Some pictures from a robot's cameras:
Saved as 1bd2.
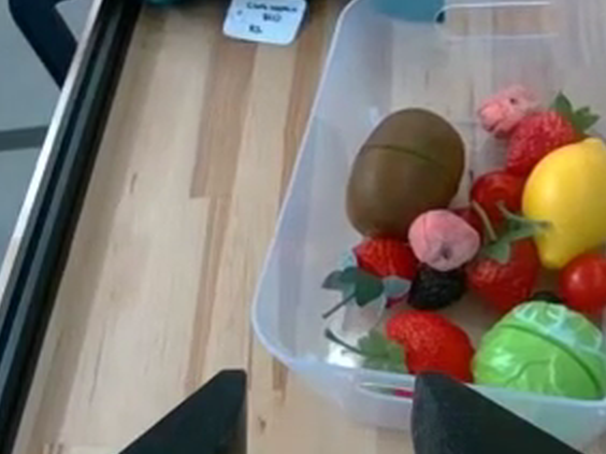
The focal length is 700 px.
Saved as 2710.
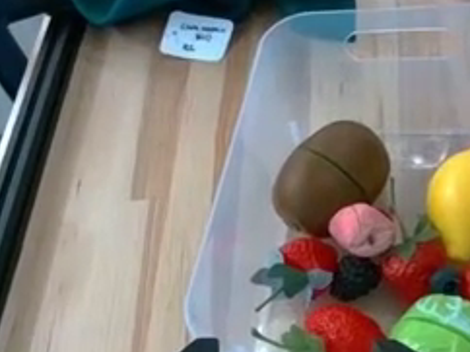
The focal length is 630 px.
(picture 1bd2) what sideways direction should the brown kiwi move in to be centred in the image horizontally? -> left
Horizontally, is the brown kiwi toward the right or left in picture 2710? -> right
